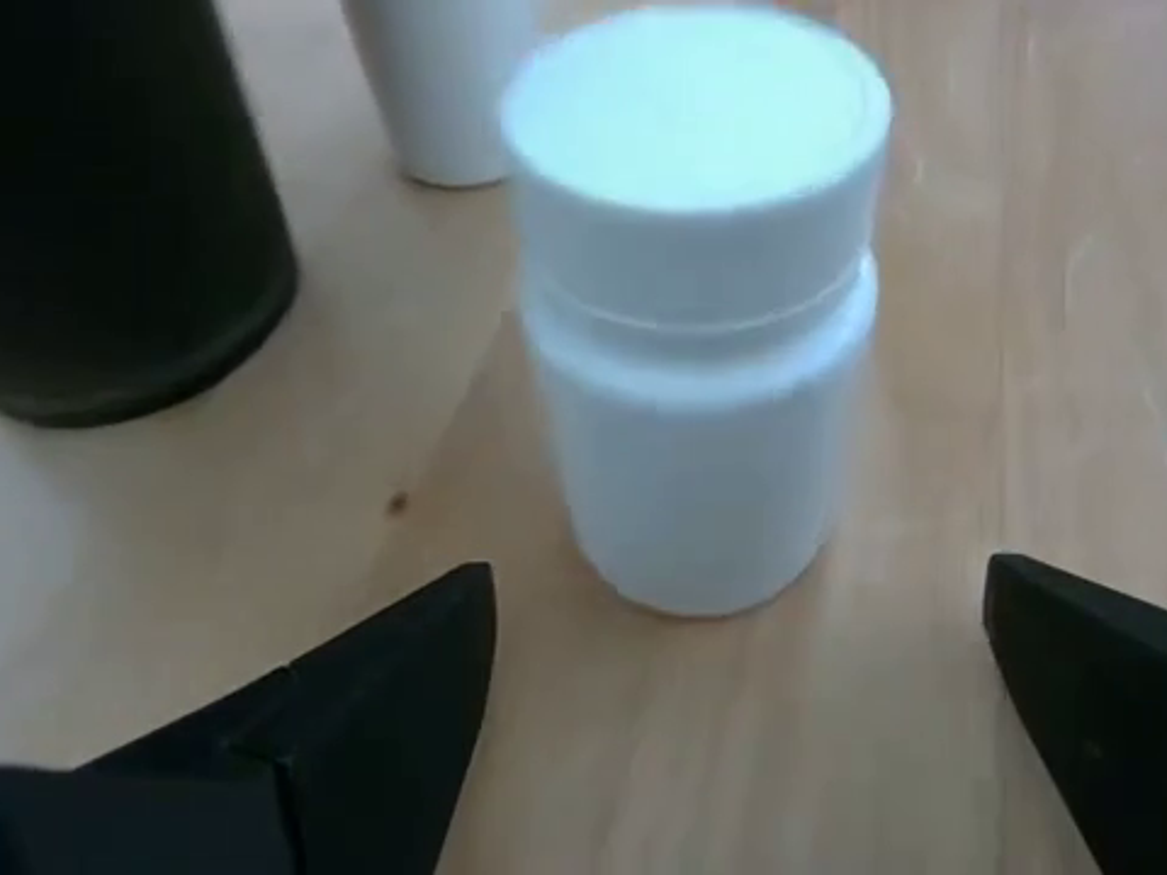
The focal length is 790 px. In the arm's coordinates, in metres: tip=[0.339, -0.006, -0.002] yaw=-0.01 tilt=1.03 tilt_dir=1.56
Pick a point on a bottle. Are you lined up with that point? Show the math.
Bottle: pixel (694, 319)
Spot straight below the gripper: (735, 584)
Offset right in the picture ~ -0.007 m
Offset up in the picture ~ -0.002 m
Picture right, in the arm's axes = (cos(yaw), sin(yaw)) = (cos(-0.01), sin(-0.01)) = (1.000, -0.010)
Picture up, in the arm's axes = (-sin(yaw), cos(yaw)) = (0.010, 1.000)
Move = offset right * picture right + offset up * picture up = -0.007 * (1.000, -0.010) + (-0.002) * (0.010, 1.000) = (-0.007, -0.002) m
Goal = tip + move = (0.339, -0.006) + (-0.007, -0.002) = (0.332, -0.008) m
Length of the move = sqrt((-0.007)**2 + (-0.002)**2) = 0.007 m
Lined up (within 0.02 m)? 0.007 < 0.02, so yes
